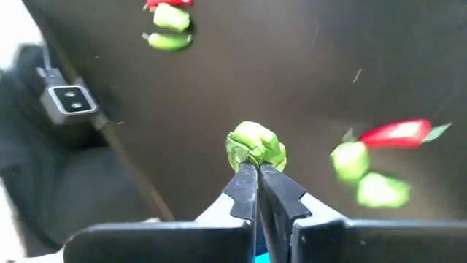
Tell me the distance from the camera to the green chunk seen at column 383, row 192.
22.6 centimeters
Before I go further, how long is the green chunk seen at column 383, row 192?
4.9 centimeters
